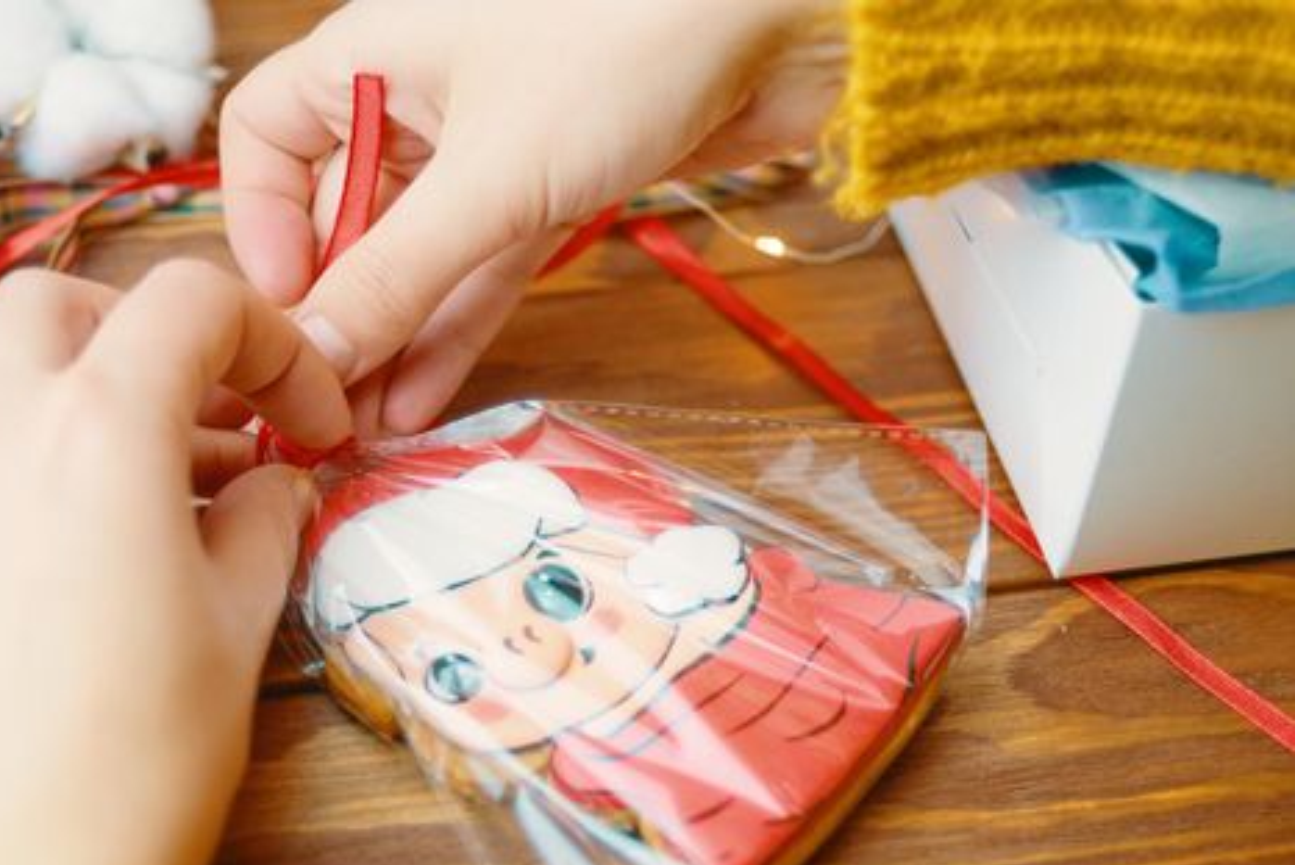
A string stretched from the surface at 254,15 to the plastic bag wrapper seen at 643,638 would measure 20.4 centimetres.
The camera sees the plastic bag wrapper seen at 643,638 at a depth of 32.0 centimetres.
The distance between the lens and the surface at 451,716 is 31.6 centimetres.
Measured from the camera, the surface at 1257,176 is 33.1 centimetres away.
